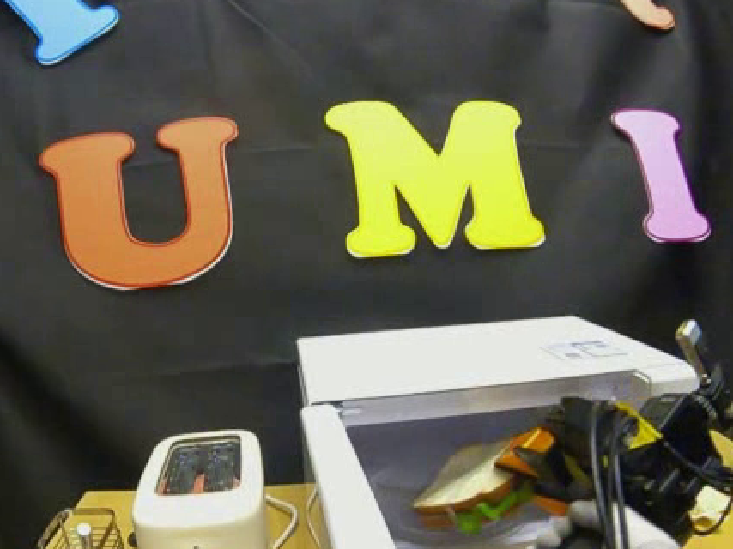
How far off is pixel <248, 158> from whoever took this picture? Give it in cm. 84.9
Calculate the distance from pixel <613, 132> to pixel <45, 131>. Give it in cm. 100.2
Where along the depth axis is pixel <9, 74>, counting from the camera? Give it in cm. 73.3
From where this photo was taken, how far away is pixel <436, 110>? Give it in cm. 92.8
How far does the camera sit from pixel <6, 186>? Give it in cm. 71.9
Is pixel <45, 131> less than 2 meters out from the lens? Yep.
